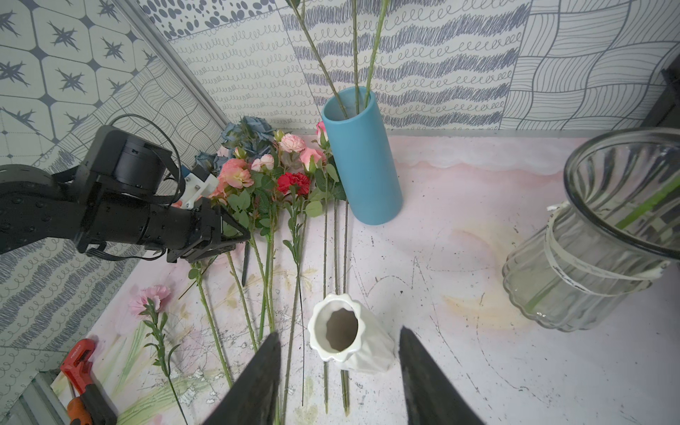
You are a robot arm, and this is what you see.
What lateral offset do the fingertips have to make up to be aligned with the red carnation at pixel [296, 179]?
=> Estimate: 8.8 cm to the left.
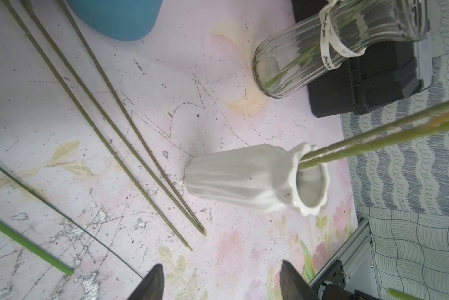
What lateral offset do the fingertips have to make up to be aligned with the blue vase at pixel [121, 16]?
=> Estimate: 10.4 cm to the left.
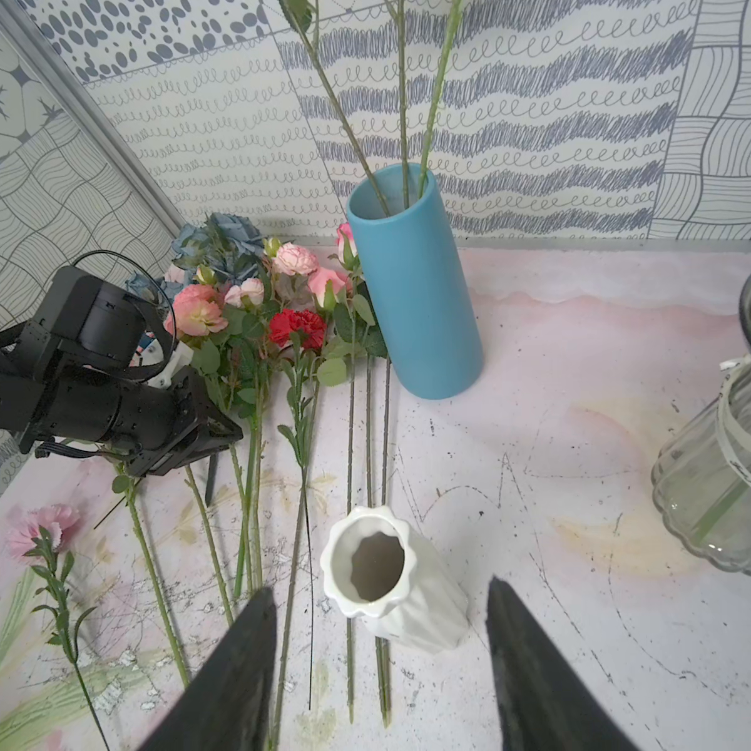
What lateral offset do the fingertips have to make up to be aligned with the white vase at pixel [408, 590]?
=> Estimate: 1.4 cm to the right.
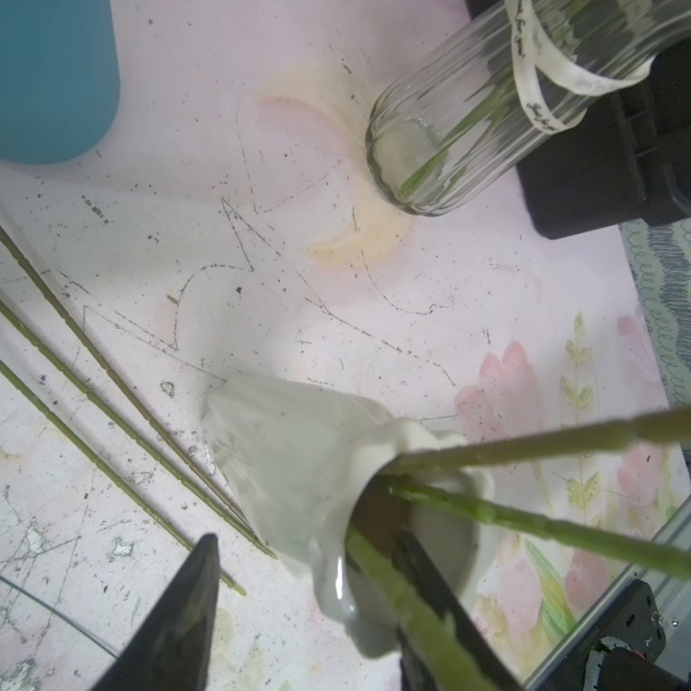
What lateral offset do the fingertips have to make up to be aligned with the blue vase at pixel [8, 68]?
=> Estimate: 11.8 cm to the left.
